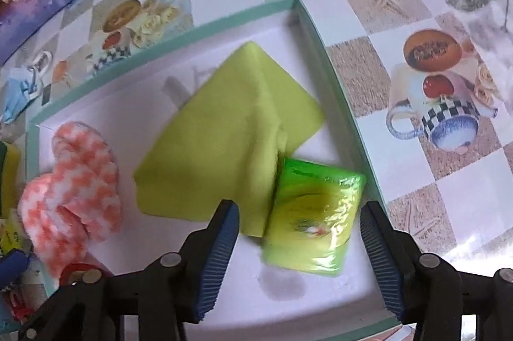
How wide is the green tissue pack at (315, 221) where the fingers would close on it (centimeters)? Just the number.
4.7
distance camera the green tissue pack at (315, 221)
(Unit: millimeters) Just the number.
150
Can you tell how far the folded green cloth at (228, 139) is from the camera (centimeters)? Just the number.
18.0
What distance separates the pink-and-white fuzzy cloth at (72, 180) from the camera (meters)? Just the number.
0.143
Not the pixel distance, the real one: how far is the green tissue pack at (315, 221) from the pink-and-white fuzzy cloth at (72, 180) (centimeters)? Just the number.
16.2
